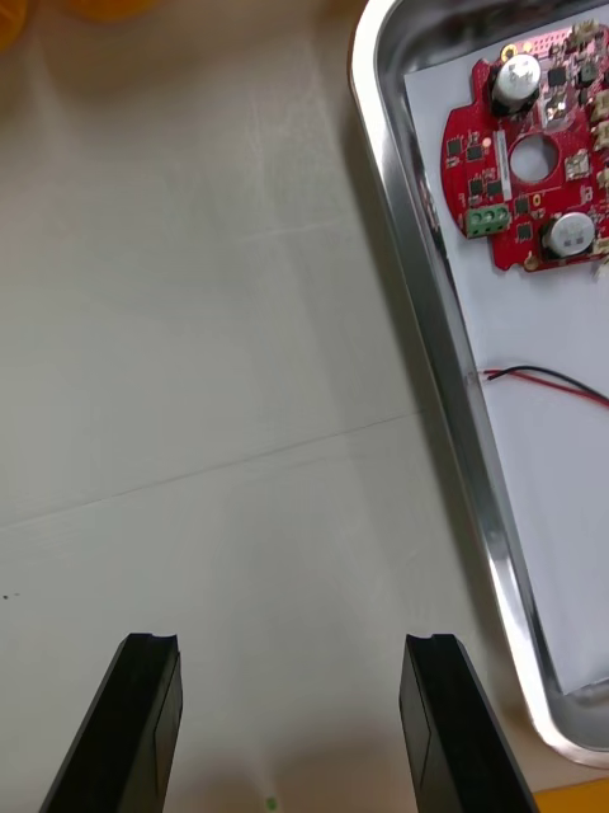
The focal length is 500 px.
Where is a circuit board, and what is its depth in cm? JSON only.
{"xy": [534, 167], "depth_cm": 20.4}
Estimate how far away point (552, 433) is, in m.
0.233
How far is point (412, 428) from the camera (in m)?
0.235
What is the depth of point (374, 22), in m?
0.184
